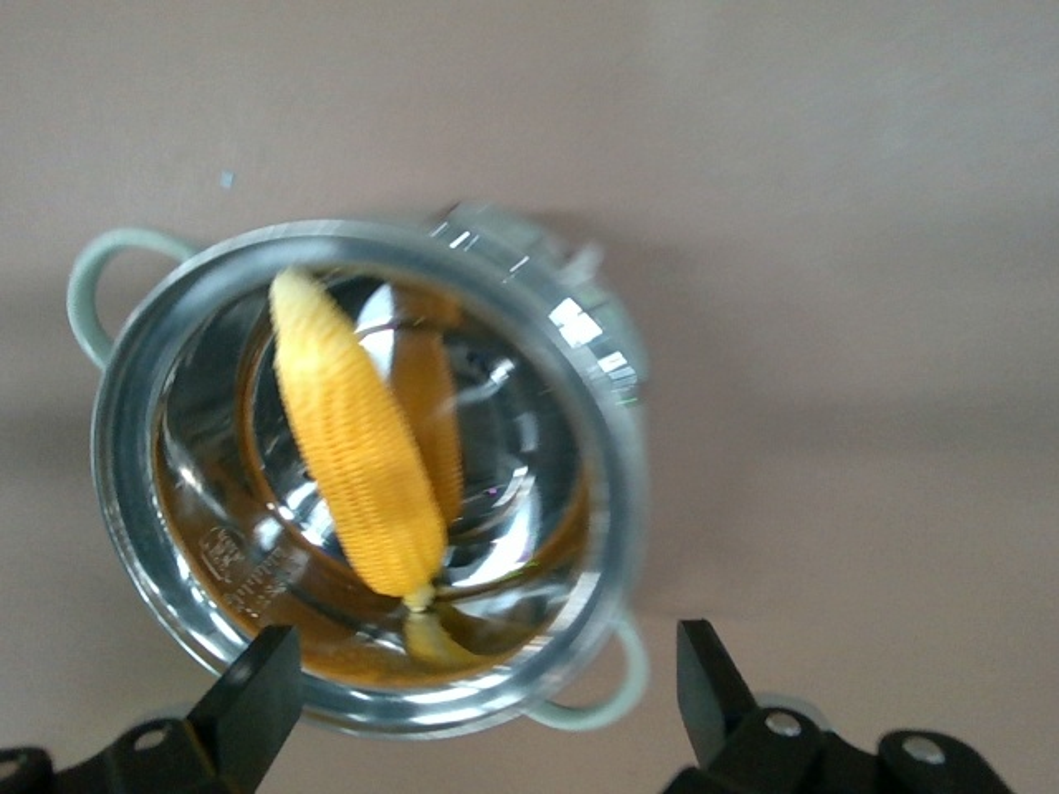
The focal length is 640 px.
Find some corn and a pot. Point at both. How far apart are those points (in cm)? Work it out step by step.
Corn: pixel (356, 440), depth ≈ 23.6 cm
Pot: pixel (616, 470), depth ≈ 24.0 cm
Difference across the image ≈ 9.7 cm
Depth difference = 24.0 − 23.6 = 0.4 cm
Distance = √(difference across the image² + depth difference²) = √(9.7² + 0.4²) = 9.7 cm
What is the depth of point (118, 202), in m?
0.369
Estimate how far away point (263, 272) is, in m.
0.238
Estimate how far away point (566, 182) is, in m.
0.334
